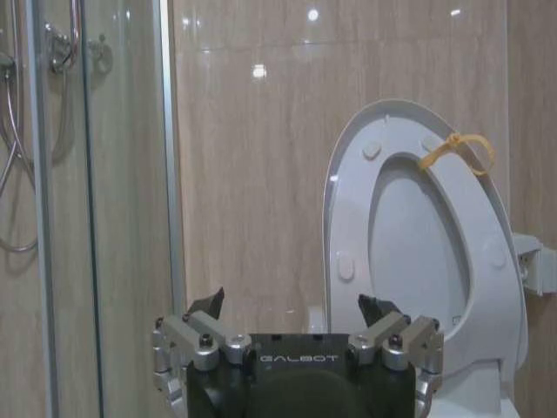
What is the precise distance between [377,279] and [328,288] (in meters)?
0.135

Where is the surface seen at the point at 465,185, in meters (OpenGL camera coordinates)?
(0.387, 0.045, -0.590)

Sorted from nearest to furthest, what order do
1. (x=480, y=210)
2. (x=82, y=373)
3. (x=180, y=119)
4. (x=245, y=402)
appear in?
(x=245, y=402)
(x=82, y=373)
(x=480, y=210)
(x=180, y=119)

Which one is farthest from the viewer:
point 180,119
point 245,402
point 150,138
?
point 180,119

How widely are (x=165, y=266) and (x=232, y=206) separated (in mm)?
242

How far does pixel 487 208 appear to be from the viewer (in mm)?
575

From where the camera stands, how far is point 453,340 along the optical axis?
55.1cm

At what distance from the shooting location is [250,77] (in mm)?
908

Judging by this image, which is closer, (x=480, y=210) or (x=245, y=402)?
(x=245, y=402)

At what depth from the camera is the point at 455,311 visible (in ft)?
1.949

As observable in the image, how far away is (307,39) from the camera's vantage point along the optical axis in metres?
0.903

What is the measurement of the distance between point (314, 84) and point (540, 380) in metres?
0.947

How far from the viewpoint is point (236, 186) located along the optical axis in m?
0.908

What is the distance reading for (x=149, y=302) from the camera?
2.562 feet

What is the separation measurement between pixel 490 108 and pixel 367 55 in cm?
41.8

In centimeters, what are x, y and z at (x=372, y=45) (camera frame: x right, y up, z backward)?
(29.1, 40.1, -89.7)

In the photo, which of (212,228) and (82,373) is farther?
(212,228)

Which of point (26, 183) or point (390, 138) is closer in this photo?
point (390, 138)

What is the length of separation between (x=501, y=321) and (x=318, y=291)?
1.561ft

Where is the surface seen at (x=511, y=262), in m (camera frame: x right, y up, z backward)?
(0.449, -0.071, -0.545)

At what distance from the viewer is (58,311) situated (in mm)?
475

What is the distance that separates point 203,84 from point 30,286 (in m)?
0.733

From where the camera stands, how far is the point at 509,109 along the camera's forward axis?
0.899 m
